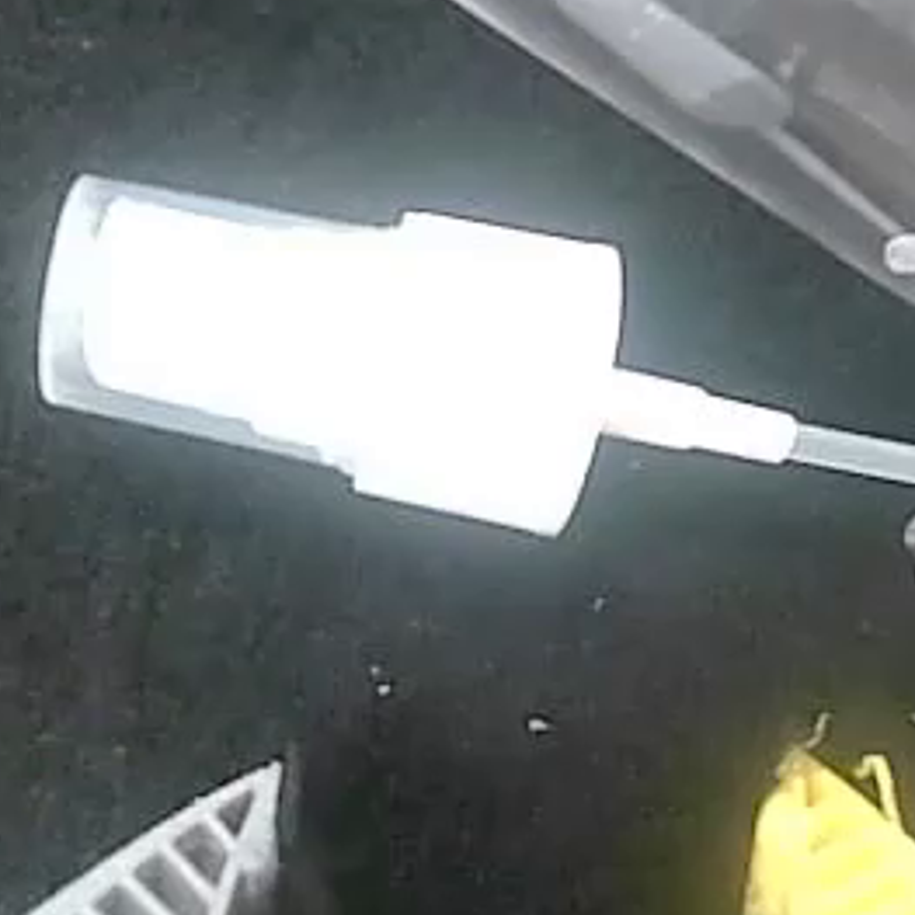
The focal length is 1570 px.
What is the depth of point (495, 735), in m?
0.147
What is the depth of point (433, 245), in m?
0.142
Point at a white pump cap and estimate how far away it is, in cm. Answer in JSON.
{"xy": [426, 353], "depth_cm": 13.8}
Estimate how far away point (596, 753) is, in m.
0.150
